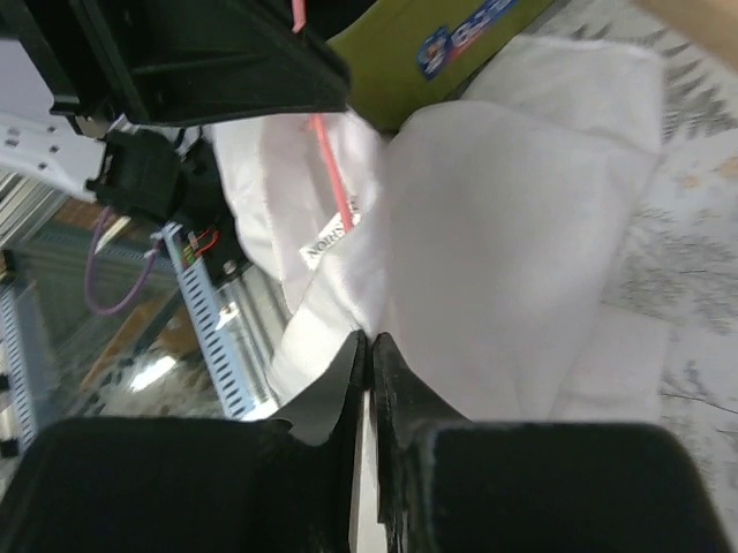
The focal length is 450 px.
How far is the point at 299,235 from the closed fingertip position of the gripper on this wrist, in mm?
79

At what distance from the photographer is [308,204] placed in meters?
0.208

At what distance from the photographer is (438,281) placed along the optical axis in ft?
1.357

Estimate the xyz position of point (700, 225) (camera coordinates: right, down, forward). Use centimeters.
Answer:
(24.4, -4.2, 33.3)

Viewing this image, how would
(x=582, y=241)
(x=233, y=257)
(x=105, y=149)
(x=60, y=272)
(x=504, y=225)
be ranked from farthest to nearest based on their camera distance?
(x=60, y=272) → (x=233, y=257) → (x=105, y=149) → (x=504, y=225) → (x=582, y=241)

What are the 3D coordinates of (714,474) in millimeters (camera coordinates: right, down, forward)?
(233, 132, 305)

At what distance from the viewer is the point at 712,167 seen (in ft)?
1.102

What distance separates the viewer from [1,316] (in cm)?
74.2

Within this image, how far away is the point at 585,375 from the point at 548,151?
178 mm

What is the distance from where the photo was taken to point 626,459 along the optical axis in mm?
32

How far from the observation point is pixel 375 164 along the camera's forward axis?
0.597 feet

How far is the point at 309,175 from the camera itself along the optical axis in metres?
0.207

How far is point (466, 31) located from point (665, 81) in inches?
6.55

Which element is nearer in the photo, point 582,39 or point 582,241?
point 582,241

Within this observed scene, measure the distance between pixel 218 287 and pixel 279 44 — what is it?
41.0cm

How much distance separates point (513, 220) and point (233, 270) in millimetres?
317

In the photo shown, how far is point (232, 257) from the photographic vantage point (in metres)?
0.523

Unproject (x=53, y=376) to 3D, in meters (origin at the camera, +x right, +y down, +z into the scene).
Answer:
(-0.468, 0.139, 0.654)

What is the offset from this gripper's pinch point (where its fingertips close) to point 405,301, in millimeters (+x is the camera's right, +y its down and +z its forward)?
(31, 0, 274)

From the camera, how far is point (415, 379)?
0.098 m

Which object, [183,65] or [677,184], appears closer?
[183,65]

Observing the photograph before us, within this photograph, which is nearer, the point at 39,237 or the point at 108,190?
the point at 108,190

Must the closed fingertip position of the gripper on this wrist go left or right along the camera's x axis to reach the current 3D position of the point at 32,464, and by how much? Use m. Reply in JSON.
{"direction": "left", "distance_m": 0.024}

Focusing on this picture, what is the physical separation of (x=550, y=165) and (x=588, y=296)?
10.7cm

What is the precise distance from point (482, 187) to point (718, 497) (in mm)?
280

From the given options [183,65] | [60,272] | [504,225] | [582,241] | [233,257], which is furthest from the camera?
[60,272]

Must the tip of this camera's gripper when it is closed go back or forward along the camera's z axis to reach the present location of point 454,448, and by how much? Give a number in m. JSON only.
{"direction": "back", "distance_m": 0.117}
